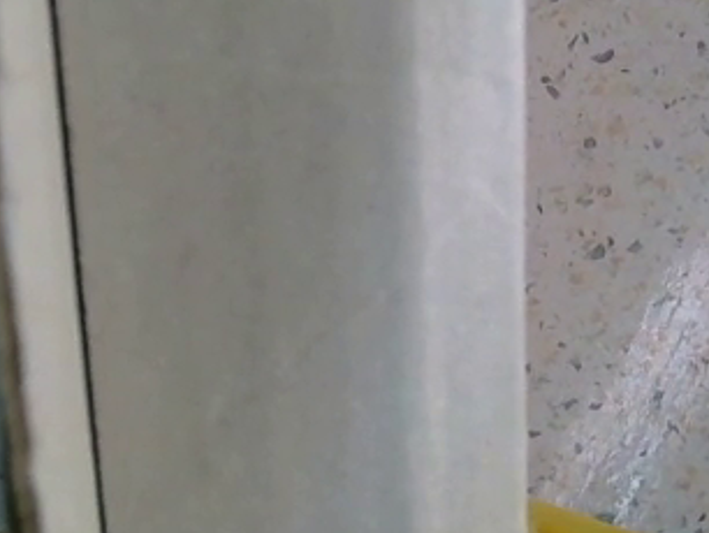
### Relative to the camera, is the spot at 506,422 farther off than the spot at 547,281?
No

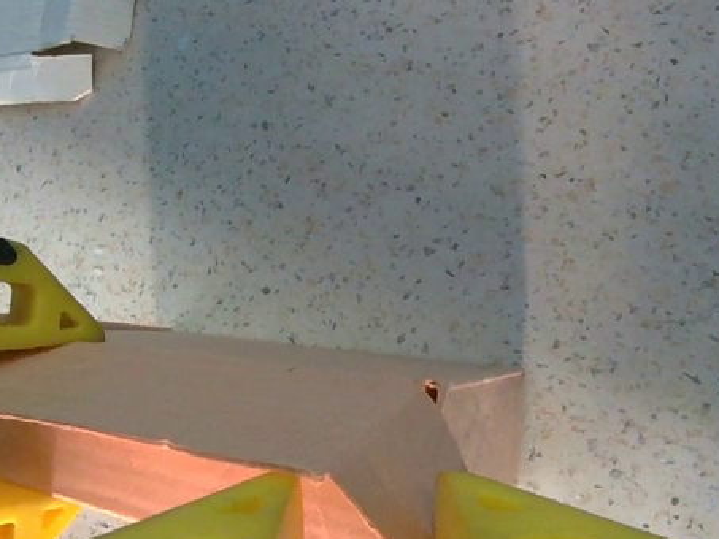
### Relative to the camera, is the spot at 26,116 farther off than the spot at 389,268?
Yes

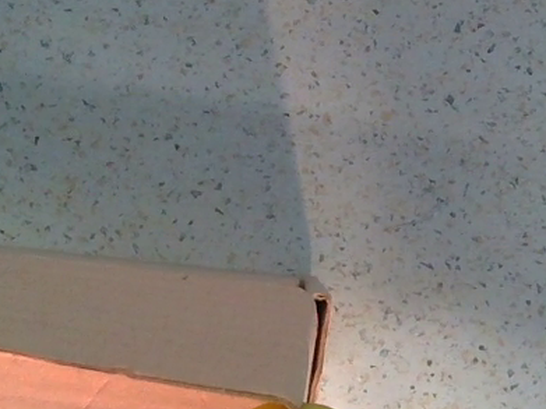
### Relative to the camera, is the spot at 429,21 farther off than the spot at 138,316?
Yes

